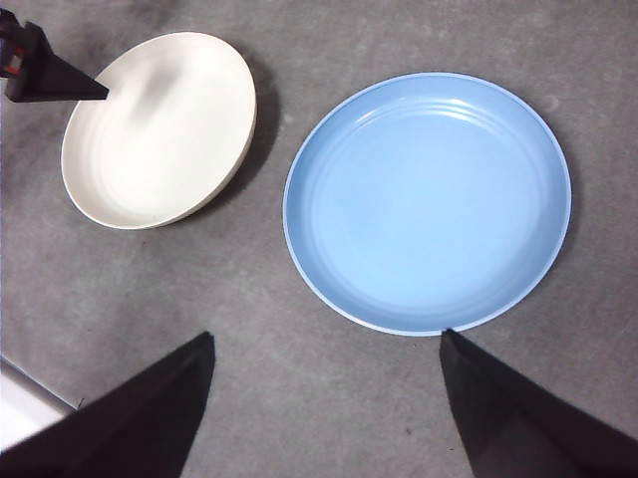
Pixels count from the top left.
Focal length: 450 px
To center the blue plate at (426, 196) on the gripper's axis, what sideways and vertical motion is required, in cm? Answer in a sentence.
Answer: You'd move 7.4 centimetres right and 2.2 centimetres down.
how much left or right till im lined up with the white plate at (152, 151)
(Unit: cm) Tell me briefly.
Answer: Should be 16.5 centimetres left.
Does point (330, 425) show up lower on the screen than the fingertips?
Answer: Yes.
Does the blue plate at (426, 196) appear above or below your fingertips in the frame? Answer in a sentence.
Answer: In the frame, the blue plate at (426, 196) is above the fingertips.
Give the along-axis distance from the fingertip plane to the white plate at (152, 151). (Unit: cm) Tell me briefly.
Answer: Around 32.2 centimetres forward.
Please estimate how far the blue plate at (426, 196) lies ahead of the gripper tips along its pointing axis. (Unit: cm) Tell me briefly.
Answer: Looks like 22.3 centimetres.
